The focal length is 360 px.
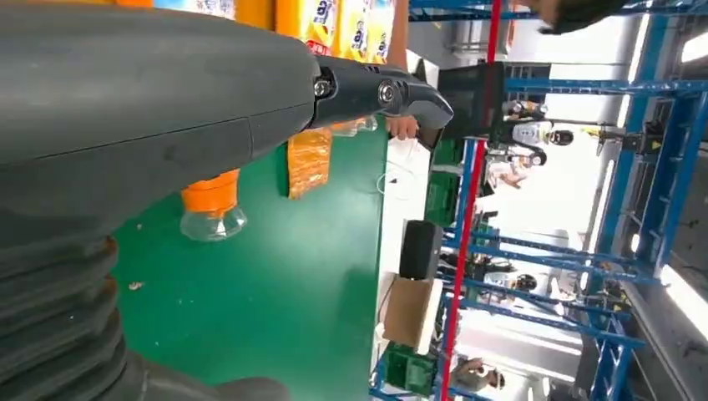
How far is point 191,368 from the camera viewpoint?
1.353 ft

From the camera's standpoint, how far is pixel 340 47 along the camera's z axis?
0.49 metres

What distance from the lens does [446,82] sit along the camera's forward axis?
166.4 cm
